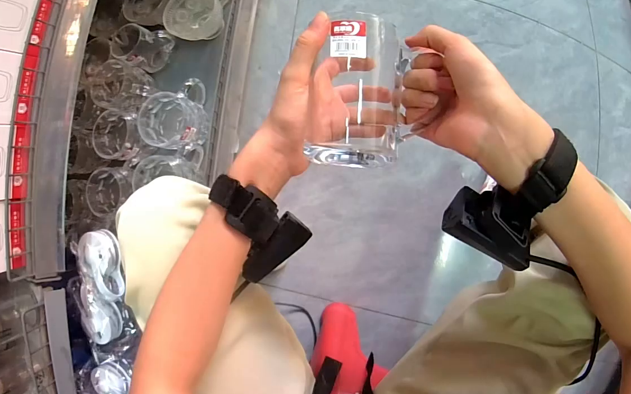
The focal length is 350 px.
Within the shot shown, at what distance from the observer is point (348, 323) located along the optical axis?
0.736 meters

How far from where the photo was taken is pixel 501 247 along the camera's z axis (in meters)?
0.218

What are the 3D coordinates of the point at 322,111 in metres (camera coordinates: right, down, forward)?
(0.008, -0.075, 0.297)

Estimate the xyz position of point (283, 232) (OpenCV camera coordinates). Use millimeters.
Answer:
(-29, 31, 303)

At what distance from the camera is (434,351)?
1.168 feet

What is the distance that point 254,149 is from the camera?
259 mm

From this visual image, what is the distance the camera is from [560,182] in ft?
0.594

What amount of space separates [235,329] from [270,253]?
9.5 cm

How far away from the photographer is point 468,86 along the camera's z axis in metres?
0.199

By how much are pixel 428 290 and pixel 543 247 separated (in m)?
0.518

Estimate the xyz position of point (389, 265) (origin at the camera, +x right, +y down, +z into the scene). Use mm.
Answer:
(176, 155, 792)

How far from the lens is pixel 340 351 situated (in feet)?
2.053

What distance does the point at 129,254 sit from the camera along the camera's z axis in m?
0.287

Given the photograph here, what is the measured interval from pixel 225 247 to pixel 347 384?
0.408 metres

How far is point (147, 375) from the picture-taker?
0.235 meters

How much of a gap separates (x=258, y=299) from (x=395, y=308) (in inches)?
20.51

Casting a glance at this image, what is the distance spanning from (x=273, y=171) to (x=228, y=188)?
0.131 ft

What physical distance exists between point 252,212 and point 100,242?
1.003 feet
